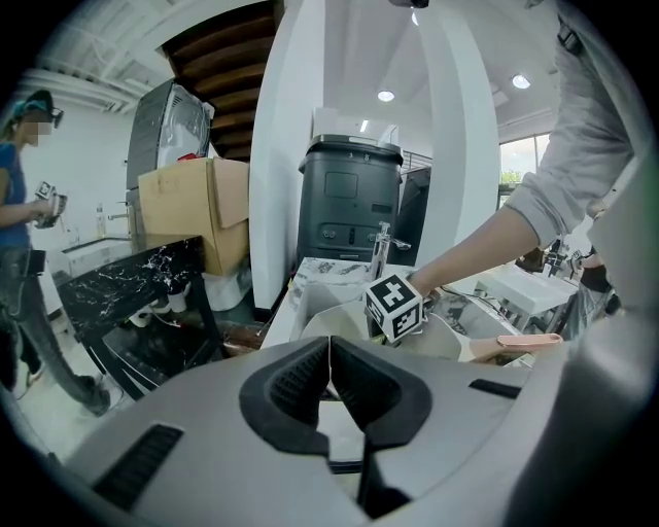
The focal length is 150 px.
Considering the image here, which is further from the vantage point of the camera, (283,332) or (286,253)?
(286,253)

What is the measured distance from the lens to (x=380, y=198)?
2.533 feet

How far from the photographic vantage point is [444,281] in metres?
0.24

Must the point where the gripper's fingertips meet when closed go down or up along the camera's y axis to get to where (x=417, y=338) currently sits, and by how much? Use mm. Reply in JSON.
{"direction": "down", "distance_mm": 138}

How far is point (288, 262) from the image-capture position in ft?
3.74

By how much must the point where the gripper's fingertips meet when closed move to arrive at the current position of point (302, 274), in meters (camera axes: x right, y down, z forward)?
(-0.075, -0.018, 0.273)

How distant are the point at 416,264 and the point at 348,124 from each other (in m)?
5.03

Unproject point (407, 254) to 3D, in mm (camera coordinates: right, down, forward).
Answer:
(539, -37, 1009)

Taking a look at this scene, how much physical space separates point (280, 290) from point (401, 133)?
553.8 centimetres

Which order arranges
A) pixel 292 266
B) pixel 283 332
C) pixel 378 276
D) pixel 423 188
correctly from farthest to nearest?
pixel 292 266 > pixel 423 188 > pixel 378 276 > pixel 283 332

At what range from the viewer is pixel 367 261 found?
0.86m

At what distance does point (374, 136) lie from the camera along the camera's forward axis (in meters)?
3.91

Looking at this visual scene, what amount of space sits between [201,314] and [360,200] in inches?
37.92

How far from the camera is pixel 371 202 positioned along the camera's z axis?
773 millimetres

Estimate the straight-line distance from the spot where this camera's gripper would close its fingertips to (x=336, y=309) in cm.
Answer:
30.5

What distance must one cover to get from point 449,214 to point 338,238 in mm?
535

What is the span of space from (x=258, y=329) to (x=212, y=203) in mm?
718

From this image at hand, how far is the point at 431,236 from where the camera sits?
66.6cm

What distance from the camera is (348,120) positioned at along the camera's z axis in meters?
3.71

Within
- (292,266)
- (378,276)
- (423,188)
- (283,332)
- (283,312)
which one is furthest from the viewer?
(292,266)

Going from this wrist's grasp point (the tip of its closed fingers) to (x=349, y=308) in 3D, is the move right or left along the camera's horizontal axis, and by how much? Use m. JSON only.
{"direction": "right", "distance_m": 0.049}

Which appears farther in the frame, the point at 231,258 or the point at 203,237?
the point at 231,258

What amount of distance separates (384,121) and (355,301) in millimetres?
5553

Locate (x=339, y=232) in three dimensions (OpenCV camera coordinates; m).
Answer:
(0.054, -0.148, 0.810)

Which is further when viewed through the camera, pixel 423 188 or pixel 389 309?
pixel 423 188

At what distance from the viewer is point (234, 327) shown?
2.687ft

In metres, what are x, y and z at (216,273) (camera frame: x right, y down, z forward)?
(-0.501, 0.059, 0.607)
